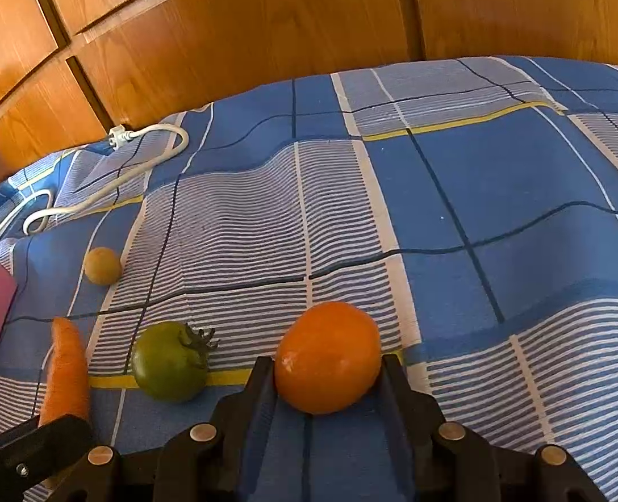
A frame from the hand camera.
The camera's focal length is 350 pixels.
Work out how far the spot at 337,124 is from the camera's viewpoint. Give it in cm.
About 24.5 cm from the camera.
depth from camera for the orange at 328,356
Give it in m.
Depth: 0.101 m.
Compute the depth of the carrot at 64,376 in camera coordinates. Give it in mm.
It's about 126 mm away.
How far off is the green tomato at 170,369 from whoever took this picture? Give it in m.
It's roughly 0.118 m from the lens.
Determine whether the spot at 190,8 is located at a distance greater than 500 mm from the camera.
no
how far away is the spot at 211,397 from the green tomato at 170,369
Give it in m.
Estimated: 0.022 m.
